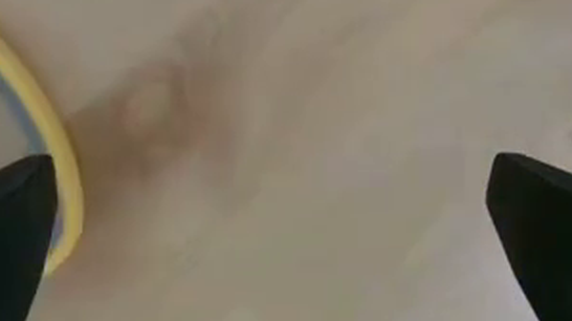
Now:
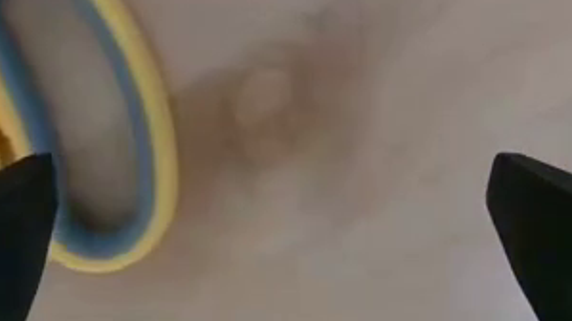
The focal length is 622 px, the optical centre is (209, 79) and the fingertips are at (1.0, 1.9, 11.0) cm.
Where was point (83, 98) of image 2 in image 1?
out of view
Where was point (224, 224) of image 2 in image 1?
[131, 223]
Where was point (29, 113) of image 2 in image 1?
out of view
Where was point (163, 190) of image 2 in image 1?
[70, 202]
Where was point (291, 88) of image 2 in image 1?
[170, 97]
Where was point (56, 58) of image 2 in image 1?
out of view
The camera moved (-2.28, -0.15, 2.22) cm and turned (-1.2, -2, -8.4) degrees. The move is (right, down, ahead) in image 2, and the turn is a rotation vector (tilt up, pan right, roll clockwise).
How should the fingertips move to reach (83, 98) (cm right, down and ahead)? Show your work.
Match in image 1: out of view, so can't triangulate
Depth by eye ≈ 13.1 cm
Right of the camera = (x − centre x) × depth ÷ focal length = (83 − 209) × 13.1 ÷ 622 = -2.7 cm
Down from the camera = (y − centre y) × depth ÷ focal length = (98 − 79) × 13.1 ÷ 622 = 0.4 cm
From the fingertips = (right, down, depth) − fingertips = (-2.7, 0.4, 13.1) − (1.0, 1.9, 11.0) = (-3.7, -1.5, 2.1) cm
Between the fingers? no
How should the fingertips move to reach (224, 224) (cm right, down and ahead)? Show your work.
Match in image 1: (131, 223)
Lens distortion: small
Without the rotation = (131, 223) rotated by (1.2, 2, 8.4) degrees = (134, 198)
Parallax in x = 134 − 224 = -90 px
Pixels from centre = 134 − 209 = -75 px
Depth = (focal length × move right − pixels from centre × move ahead) ÷ parallax = (622 × (-2.28) − (-75) × 2.22) ÷ (-90) = (-1418.16 − (-166.5)) ÷ (-90) = -1251.66 ÷ (-90) = 13.9 cm
Right of the camera = (x − centre x) × depth ÷ focal length = (224 − 209) × 13.9 ÷ 622 = 0.3 cm
Down from the camera = (y − centre y) × depth ÷ focal length = (224 − 79) × 13.9 ÷ 622 = 3.2 cm
From the fingertips = (right, down, depth) − fingertips = (0.3, 3.2, 13.9) − (1.0, 1.9, 11.0) = (-0.7, 1.3, 2.9) cm
Between the fingers? no
